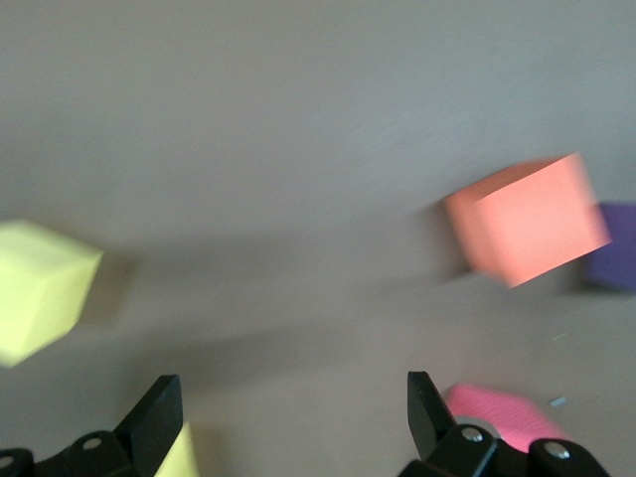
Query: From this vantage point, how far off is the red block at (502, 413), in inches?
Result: 11.0 inches
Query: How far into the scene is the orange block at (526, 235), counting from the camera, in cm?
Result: 24.0 centimetres
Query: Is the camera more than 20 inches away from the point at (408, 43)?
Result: No
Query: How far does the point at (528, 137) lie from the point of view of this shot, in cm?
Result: 28.7 centimetres
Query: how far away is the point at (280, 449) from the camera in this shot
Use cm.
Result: 30.8 centimetres
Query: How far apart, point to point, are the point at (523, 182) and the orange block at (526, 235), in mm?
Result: 33 millimetres
